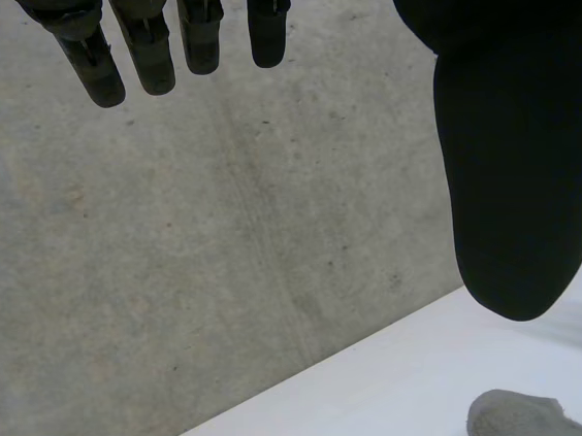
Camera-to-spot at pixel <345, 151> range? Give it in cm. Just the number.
74.4
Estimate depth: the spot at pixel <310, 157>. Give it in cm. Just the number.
72.2
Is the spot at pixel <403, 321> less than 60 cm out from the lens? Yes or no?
No
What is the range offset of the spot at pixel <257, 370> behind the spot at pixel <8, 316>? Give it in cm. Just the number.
11.1
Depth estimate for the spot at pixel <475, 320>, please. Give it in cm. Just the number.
66.6
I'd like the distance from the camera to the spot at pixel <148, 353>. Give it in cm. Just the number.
62.6
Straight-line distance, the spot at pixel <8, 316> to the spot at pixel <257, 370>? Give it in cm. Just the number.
38.3
